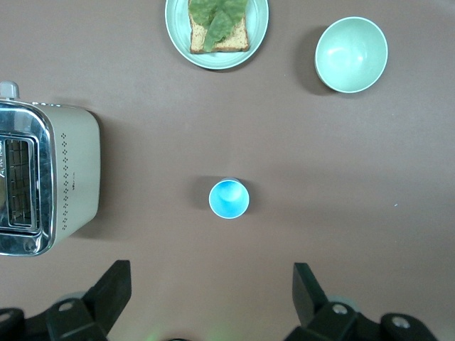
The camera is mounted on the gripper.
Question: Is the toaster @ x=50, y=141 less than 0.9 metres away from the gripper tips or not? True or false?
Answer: true

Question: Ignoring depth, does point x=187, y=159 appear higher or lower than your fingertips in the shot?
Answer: higher

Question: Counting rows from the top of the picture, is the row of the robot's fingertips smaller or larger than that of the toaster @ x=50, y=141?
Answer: larger

